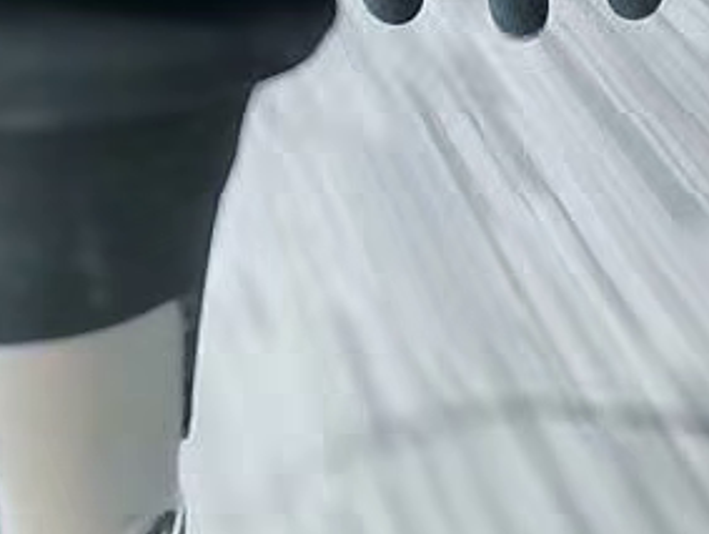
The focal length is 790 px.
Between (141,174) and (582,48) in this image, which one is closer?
(141,174)

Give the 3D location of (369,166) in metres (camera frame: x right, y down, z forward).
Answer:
(0.023, -0.154, 1.210)

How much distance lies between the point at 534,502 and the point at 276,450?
0.441 m

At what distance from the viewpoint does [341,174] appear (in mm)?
1253

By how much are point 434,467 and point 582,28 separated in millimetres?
575

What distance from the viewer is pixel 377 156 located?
1.201 m

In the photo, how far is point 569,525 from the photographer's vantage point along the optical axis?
79.6 cm

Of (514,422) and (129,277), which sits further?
(514,422)

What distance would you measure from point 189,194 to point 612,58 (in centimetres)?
95.4

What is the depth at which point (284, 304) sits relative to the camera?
125.8 centimetres

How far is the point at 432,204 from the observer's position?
108.0cm

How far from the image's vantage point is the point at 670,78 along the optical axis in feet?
2.784

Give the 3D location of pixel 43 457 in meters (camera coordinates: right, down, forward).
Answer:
(-0.023, 0.014, 0.067)

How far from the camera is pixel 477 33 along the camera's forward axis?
1.117 m

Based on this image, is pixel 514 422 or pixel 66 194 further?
pixel 514 422

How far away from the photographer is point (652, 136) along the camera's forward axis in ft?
2.774

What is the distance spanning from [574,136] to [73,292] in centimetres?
92.8

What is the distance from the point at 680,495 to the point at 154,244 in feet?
2.504

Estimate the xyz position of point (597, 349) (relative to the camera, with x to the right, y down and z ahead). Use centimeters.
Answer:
(25.8, 8.9, 82.4)

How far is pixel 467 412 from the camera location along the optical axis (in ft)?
3.059
